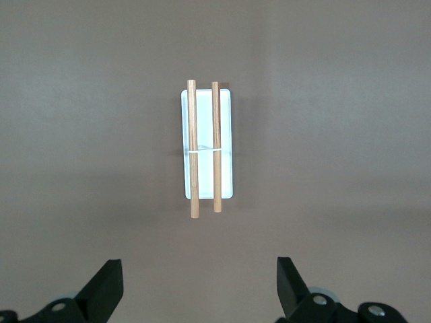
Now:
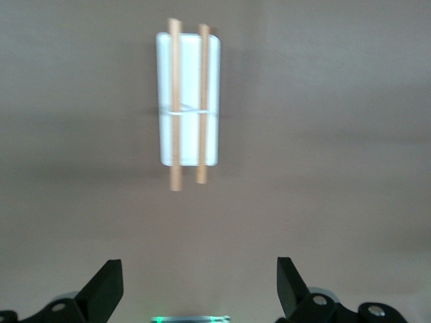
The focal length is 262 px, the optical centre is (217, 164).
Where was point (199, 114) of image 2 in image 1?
[213, 152]
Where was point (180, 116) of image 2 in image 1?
[196, 153]
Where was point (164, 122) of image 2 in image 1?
[186, 161]
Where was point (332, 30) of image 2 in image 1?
[328, 77]
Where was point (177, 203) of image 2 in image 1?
[199, 234]
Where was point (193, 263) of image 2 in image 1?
[215, 294]
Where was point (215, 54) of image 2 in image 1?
[228, 103]
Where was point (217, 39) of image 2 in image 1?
[227, 91]
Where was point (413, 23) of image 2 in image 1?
[402, 67]
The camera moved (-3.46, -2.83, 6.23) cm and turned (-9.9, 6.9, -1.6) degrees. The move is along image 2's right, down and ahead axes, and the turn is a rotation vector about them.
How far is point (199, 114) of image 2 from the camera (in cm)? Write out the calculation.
Same point in image 1: (213, 152)
Lens distortion: small
Corrected for the turn = (213, 152) rotated by (9.9, -6.9, 1.6) degrees = (182, 105)
Disparity in x = 182 − 199 = -17 px
Pixels from centre = 182 − 217 = -35 px
Depth = (focal length × move right − pixels from centre × move ahead) / disparity = (262 × (-3.46) − (-35) × 6.23) / (-17) = (-906.52 − (-218.05)) / (-17) = -688.47 / (-17) = 40.5 cm
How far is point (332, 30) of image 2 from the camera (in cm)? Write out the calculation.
Same point in image 1: (328, 77)
Lens distortion: small
Corrected for the turn = (328, 77) rotated by (9.9, -6.9, 1.6) degrees = (302, 31)
Disparity in x = 302 − 332 = -30 px
Pixels from centre = 302 − 217 = 85 px
Depth = (focal length × move right − pixels from centre × move ahead) / disparity = (262 × (-3.46) − 85 × 6.23) / (-30) = (-906.52 − 529.55) / (-30) = -1436.07 / (-30) = 47.9 cm
